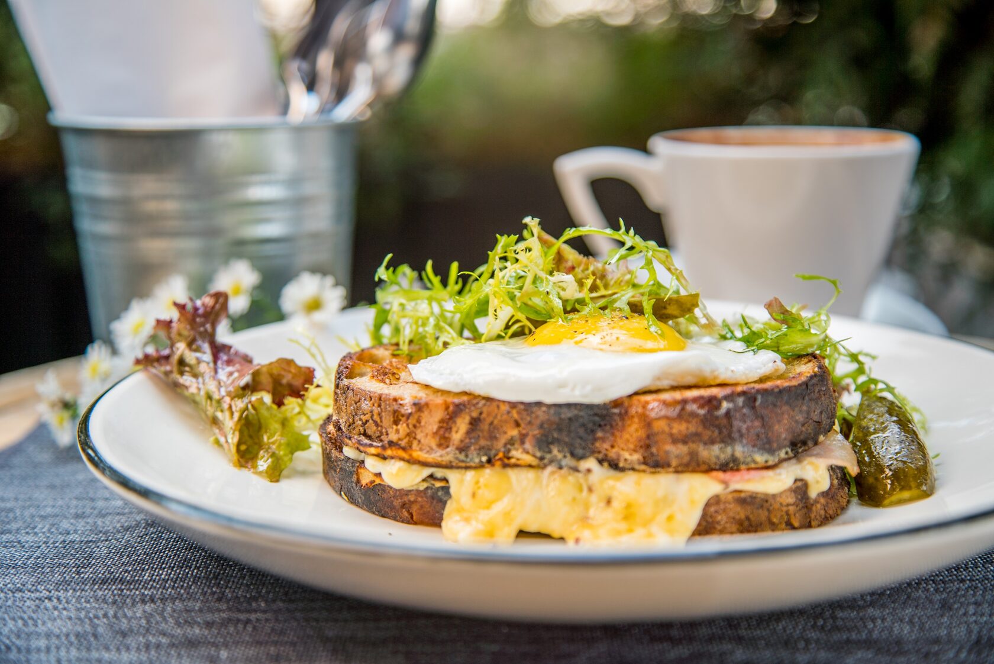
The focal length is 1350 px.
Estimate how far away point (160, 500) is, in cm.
29.7
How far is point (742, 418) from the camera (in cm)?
33.0
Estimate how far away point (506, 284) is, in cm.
38.6
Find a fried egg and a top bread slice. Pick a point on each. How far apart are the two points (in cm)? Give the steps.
Fried egg: at (591, 362), depth ≈ 33.4 cm
Top bread slice: at (584, 428), depth ≈ 32.9 cm
Gap in the image plane ≈ 1.6 cm
Depth gap = 33.4 − 32.9 = 0.5 cm
Total distance = √(gap in the image plane² + depth gap²) = √(1.6² + 0.5²) = 1.7 cm
